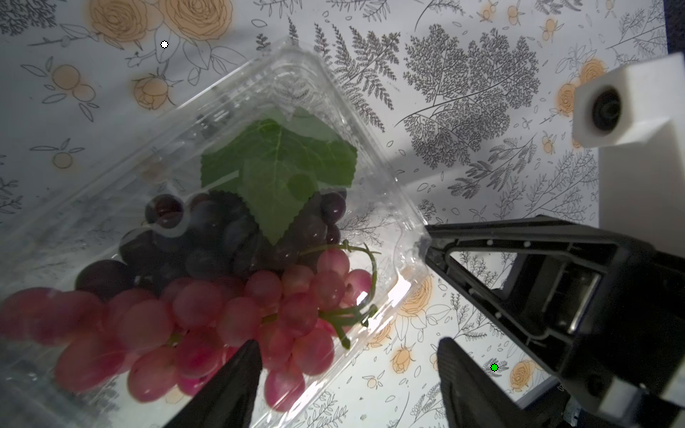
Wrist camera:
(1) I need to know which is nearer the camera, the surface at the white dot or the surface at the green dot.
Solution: The surface at the white dot
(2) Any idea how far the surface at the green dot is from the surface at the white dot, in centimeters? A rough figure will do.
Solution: 36 cm
